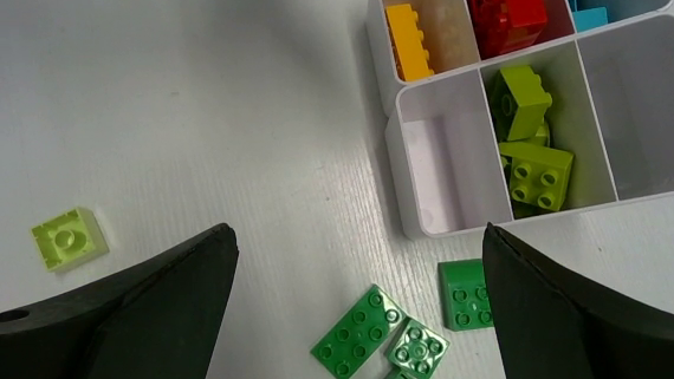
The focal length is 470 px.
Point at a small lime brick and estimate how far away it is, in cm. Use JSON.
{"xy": [69, 240], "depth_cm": 30.5}
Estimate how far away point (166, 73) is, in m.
0.348
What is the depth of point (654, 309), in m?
0.084
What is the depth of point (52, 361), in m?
0.067
